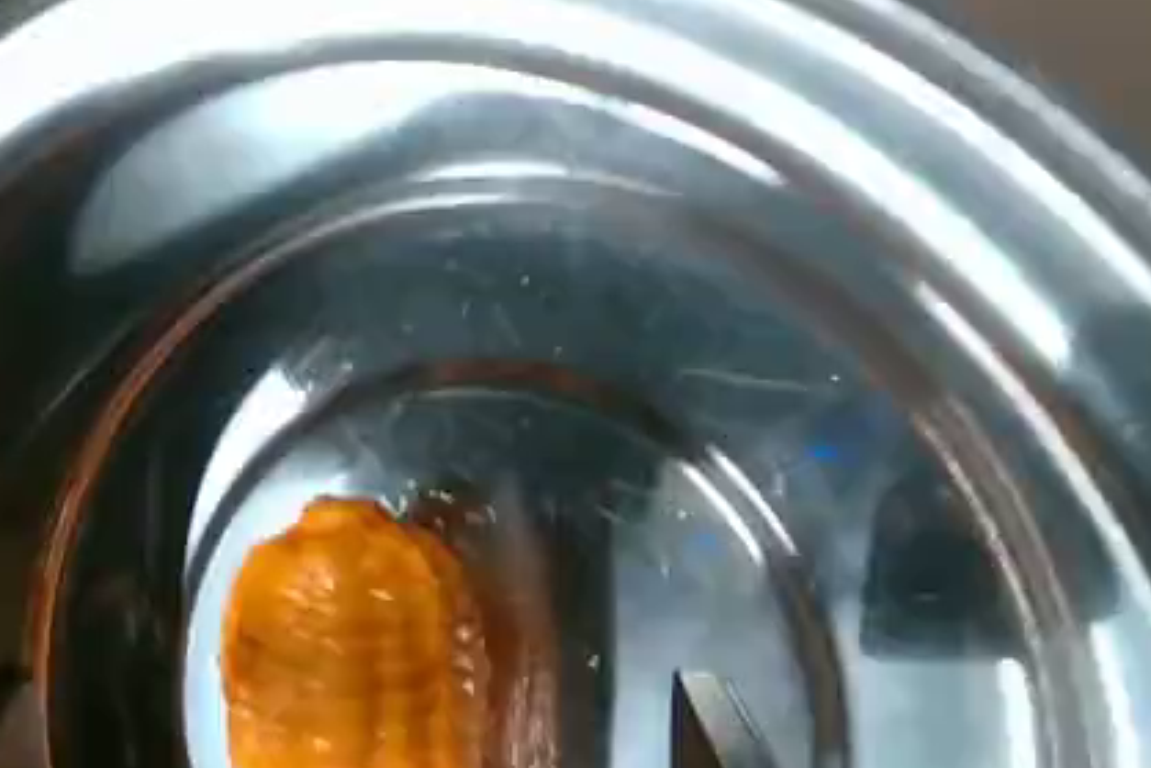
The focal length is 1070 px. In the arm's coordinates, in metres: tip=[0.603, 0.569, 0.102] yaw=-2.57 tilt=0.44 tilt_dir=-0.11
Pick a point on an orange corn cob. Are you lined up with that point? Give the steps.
Orange corn cob: at (356, 703)
Going straight down, the gripper lands at: (395, 666)
Offset right in the image ≈ -0.006 m
Offset up in the image ≈ -0.006 m
Image right, in the arm's axes = (cos(yaw), sin(yaw)) = (cos(-2.57), sin(-2.57)) = (-0.841, -0.541)
Image up, in the arm's axes = (-sin(yaw), cos(yaw)) = (0.541, -0.841)
Move = offset right * image right + offset up * image up = -0.006 * (-0.841, -0.541) + (-0.006) * (0.541, -0.841) = (0.002, 0.008) m
New position = tip + move = (0.603, 0.569) + (0.002, 0.008) = (0.605, 0.577) m
Length of the move = sqrt(0.002^2 + 0.008^2) = 0.008 m
Lined up (within 0.02 m)? 0.008 < 0.02, so yes
